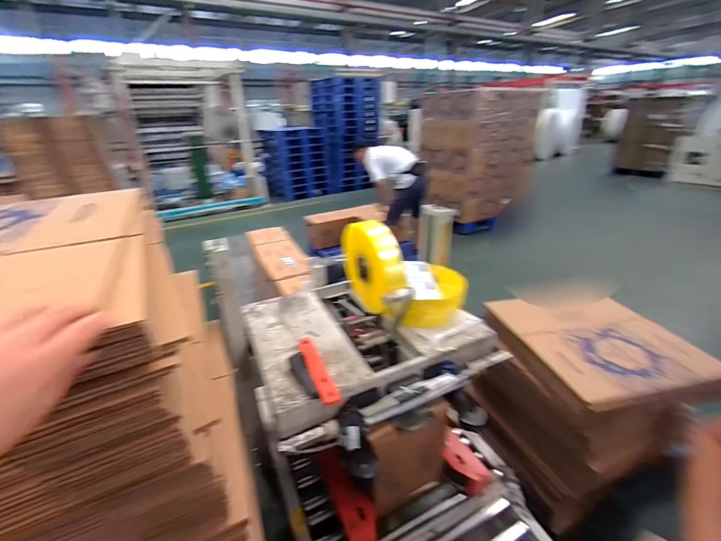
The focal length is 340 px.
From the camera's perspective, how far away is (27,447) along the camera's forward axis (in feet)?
1.06

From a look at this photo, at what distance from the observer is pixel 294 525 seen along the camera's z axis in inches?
40.74

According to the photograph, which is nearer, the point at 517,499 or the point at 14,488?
the point at 14,488

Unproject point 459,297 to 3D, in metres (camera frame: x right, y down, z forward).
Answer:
(0.337, 0.093, 1.151)

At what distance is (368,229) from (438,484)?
84.7 centimetres

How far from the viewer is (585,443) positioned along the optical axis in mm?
1116

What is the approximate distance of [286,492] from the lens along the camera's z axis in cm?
110.5

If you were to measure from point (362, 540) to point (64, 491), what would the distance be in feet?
2.68

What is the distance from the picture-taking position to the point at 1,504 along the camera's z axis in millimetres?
335

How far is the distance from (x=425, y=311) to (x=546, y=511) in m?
0.96

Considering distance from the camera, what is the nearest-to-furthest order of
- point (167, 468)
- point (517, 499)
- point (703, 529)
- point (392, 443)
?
point (167, 468), point (703, 529), point (392, 443), point (517, 499)

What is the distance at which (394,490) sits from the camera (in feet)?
3.13

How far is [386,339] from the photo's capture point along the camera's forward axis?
1.08 m

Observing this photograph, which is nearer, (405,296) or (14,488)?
(14,488)

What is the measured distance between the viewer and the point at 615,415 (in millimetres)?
1106

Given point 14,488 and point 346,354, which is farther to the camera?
point 346,354

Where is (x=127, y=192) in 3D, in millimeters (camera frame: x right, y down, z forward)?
(-499, -168, 729)

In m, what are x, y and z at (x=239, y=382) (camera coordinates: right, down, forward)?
(-0.372, 0.344, 1.047)

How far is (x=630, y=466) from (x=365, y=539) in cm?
97.6

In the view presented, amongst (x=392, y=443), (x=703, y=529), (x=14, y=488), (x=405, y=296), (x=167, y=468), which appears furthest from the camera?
(x=392, y=443)

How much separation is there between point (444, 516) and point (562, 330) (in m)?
0.88

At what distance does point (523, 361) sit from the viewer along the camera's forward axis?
1.36m

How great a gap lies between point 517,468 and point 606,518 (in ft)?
1.15
